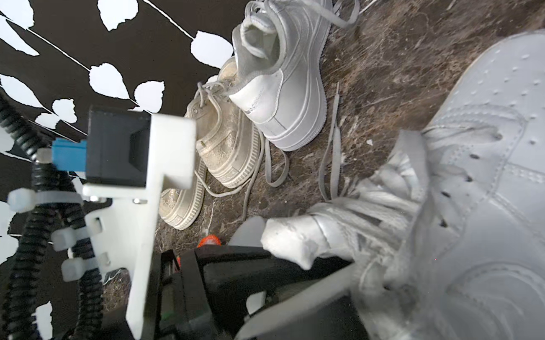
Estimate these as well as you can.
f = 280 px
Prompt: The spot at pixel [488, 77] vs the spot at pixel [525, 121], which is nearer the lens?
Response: spot at pixel [525, 121]

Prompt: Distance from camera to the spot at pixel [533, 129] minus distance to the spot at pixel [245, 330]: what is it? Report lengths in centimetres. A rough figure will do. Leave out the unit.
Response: 6

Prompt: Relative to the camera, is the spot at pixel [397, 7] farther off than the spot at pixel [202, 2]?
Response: No

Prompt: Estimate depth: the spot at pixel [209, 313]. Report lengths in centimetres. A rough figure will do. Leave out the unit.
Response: 11

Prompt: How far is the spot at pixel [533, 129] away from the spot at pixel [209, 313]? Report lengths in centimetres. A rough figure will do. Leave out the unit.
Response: 17

